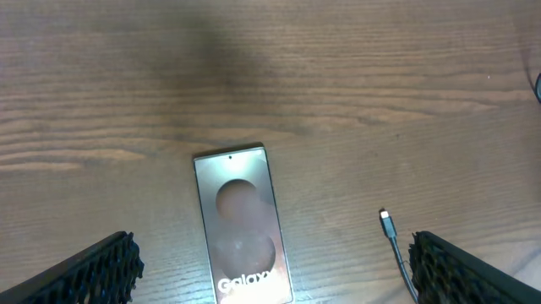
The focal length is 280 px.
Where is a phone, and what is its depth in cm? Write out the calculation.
Location: (243, 232)
Opposite edges: (205, 234), (278, 222)
Size in the image = √((278 − 205)² + (234 − 222)²) = 74 px
Physical size ≈ 7.4 cm
Depth = focal length × physical size / size in the image = 280 × 7.4 / 74 = 28.0 cm
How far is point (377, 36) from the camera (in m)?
0.349
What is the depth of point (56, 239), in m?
0.255
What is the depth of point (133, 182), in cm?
27.4
